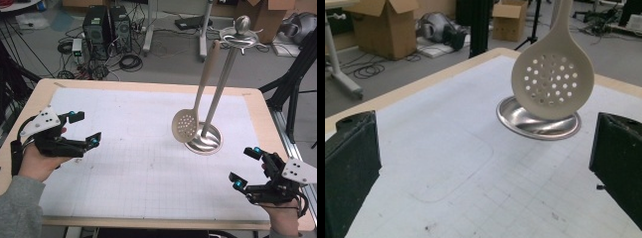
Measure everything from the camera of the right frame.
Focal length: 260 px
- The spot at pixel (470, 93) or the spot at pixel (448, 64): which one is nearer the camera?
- the spot at pixel (470, 93)
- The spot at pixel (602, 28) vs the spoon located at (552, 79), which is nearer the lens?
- the spoon located at (552, 79)
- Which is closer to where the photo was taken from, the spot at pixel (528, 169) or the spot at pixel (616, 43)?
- the spot at pixel (528, 169)
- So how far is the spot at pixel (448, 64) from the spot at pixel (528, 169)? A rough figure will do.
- 194 centimeters
